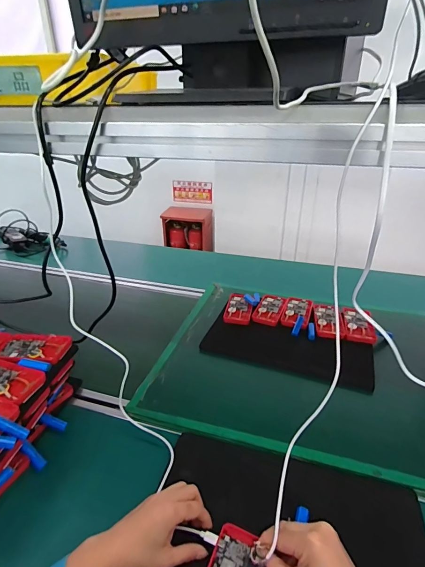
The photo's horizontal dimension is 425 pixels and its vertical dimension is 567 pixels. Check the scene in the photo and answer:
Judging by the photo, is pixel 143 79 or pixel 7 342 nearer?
pixel 7 342

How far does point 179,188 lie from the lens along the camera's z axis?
97.98 inches

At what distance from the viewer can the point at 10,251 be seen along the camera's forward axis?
4.363 ft

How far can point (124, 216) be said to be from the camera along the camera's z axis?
260.4cm

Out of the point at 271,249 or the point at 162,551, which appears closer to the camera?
the point at 162,551

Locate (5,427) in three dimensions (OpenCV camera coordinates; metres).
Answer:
(-0.273, 0.189, 0.444)

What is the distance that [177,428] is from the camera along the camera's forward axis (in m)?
0.559

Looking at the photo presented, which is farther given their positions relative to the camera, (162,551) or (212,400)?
(212,400)

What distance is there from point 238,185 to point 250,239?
36.1 cm

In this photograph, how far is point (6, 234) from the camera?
1305 mm

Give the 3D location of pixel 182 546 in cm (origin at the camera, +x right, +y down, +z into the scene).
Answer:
(-3.4, 30.5, 39.3)

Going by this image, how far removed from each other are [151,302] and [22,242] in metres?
0.666

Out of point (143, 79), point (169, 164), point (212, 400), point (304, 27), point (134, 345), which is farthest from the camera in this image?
point (169, 164)

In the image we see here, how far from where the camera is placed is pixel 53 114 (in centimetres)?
42.7

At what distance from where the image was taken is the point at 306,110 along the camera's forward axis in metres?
0.339

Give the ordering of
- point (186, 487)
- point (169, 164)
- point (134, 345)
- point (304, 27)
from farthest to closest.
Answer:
point (169, 164) → point (134, 345) → point (186, 487) → point (304, 27)

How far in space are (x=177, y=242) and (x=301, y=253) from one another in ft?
3.008

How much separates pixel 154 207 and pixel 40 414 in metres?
2.266

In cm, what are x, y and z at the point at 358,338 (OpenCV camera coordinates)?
(32.2, 12.0, 73.9)

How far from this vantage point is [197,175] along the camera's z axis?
7.963ft

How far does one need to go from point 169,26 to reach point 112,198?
1.384 feet

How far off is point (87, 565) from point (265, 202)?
1.994 meters

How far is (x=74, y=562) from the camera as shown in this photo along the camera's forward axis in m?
0.350
